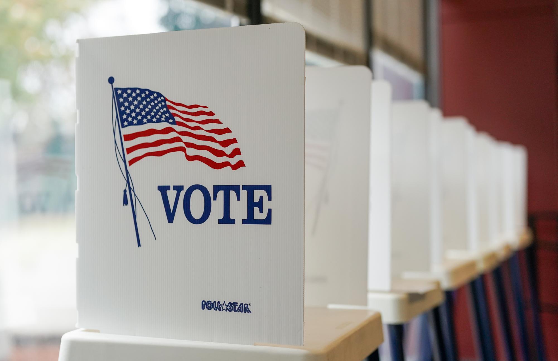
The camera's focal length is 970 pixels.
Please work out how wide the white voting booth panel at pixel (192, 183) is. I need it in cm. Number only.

45.5

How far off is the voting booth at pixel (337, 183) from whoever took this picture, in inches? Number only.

74.0

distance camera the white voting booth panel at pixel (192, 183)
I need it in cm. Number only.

142.4

